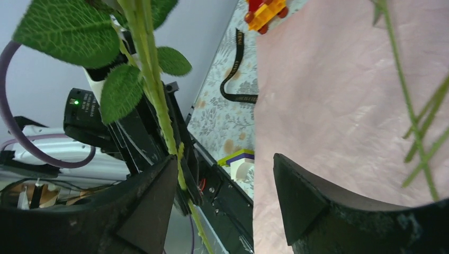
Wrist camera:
With 3 cm more along my pointing direction, would I still be short of the stem at [428, 174]? yes
For alignment with the stem at [428, 174], what lateral step should the arm take (cm)? right 24.0 cm
